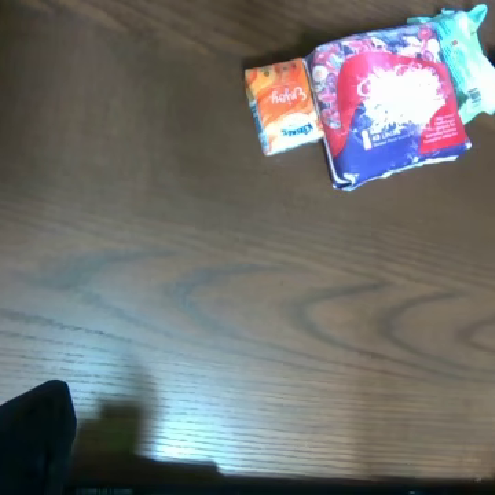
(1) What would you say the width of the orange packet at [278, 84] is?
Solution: 0.054 m
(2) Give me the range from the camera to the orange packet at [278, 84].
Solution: 0.385 m
